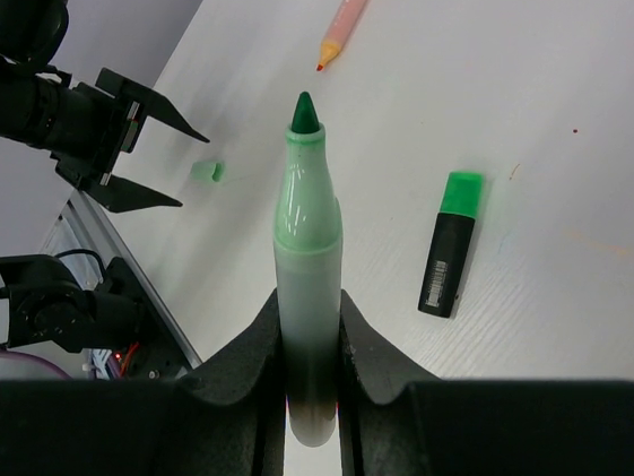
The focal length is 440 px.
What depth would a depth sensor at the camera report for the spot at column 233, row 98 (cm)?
52.1 centimetres.
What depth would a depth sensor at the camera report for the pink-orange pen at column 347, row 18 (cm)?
43.4 centimetres.
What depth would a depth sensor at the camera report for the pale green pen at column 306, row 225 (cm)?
8.3 centimetres.
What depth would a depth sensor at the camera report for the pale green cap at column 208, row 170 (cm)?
49.4 centimetres.
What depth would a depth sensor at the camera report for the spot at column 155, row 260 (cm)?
53.4 centimetres.
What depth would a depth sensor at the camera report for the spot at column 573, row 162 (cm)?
29.1 centimetres.
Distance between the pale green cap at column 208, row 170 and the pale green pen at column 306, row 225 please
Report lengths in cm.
43.4 centimetres.
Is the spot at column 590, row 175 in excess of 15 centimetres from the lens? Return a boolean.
True
